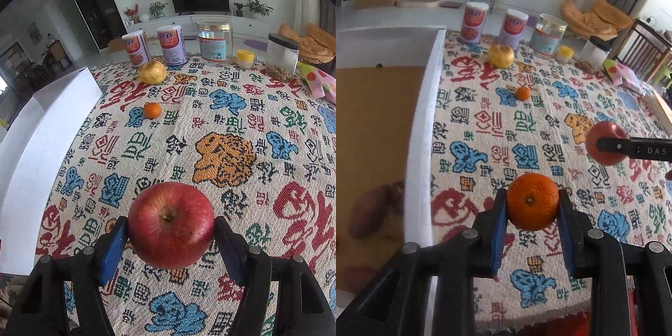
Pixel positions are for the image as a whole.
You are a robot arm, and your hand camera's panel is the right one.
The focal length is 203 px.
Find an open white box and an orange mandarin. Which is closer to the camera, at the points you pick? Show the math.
Open white box: at (425, 129), depth ~ 19.7 cm
Orange mandarin: at (532, 205), depth ~ 10.2 cm
Compare the depths: 10.2 < 19.7
Closer to the camera: orange mandarin
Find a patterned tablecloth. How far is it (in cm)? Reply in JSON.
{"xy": [527, 129], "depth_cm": 37.9}
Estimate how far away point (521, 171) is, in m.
0.32
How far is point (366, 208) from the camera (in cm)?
16.9
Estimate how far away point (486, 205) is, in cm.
26.4
